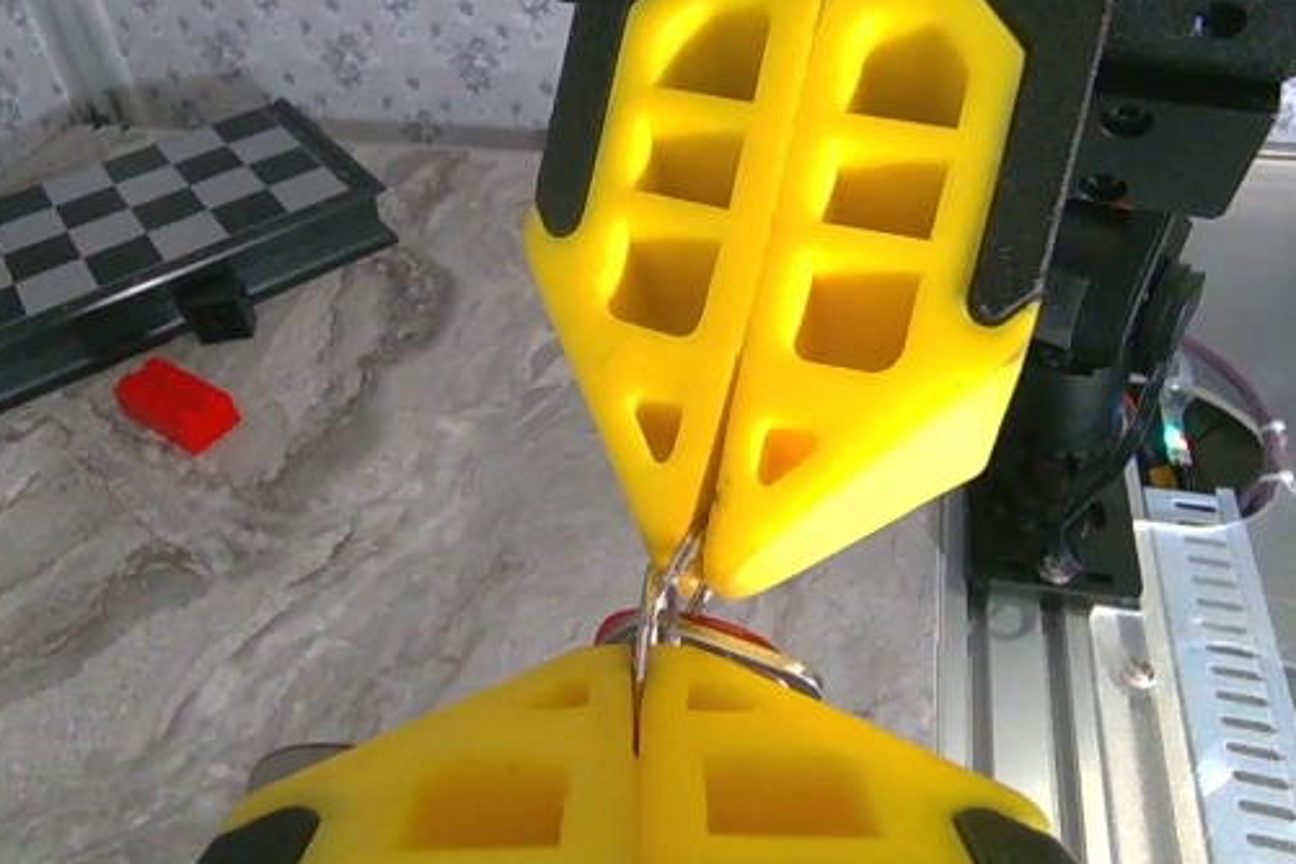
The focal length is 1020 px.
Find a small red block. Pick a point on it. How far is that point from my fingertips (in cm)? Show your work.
Where the fingertips would meet: pixel (632, 709), depth ≈ 9.3 cm
Small red block: pixel (172, 402), depth ≈ 53.6 cm
Ahead = object depth − fingertip depth = 53.6 − 9.3 = 44.3 cm
Right of the fingertips ≈ -23.8 cm
Down from the fingertips ≈ 0.4 cm
Total distance = √(ahead² + right² + down²) = √(44.3² + (-23.8)² + 0.4²) = 50.3 cm
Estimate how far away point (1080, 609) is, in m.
0.420
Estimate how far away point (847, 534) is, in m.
0.101
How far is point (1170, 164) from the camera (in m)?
0.138
